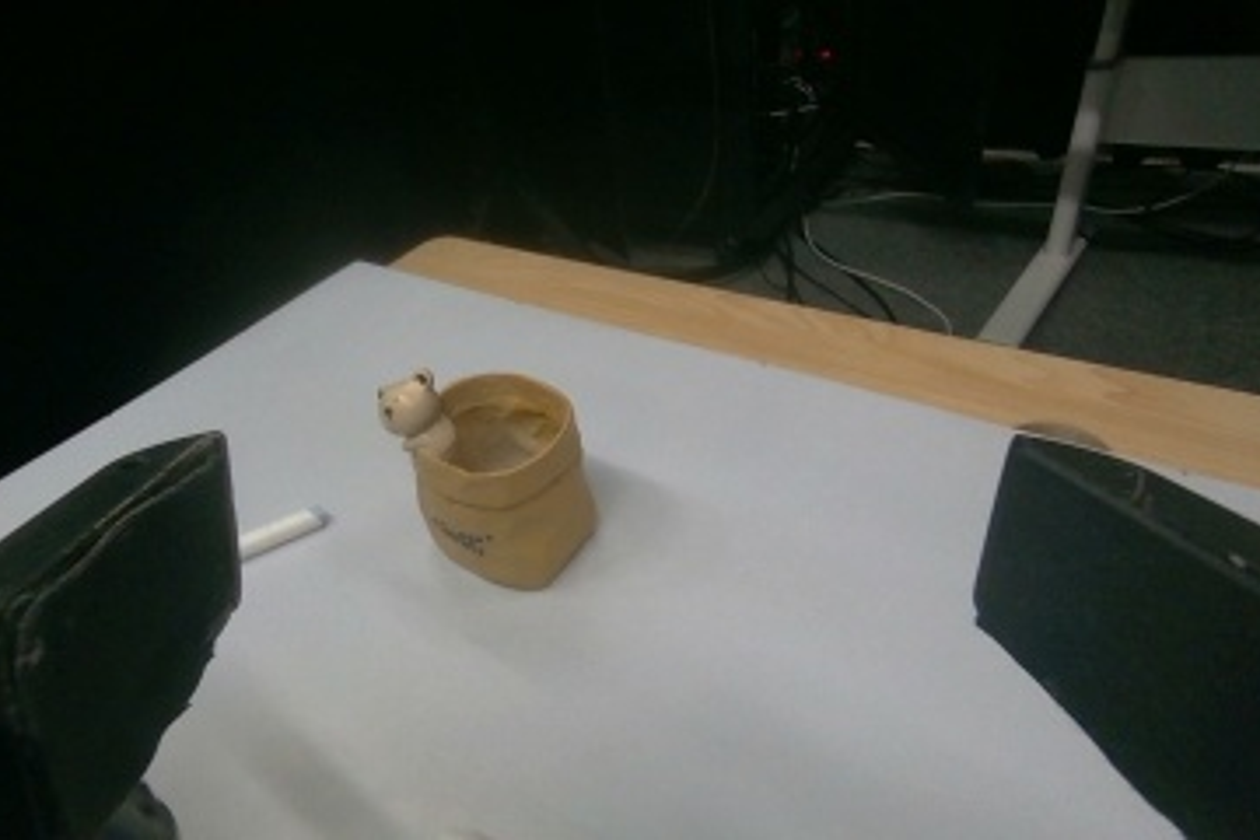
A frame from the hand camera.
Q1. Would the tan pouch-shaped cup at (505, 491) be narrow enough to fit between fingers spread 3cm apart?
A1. no

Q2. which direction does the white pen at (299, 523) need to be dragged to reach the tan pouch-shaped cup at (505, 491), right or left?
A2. right

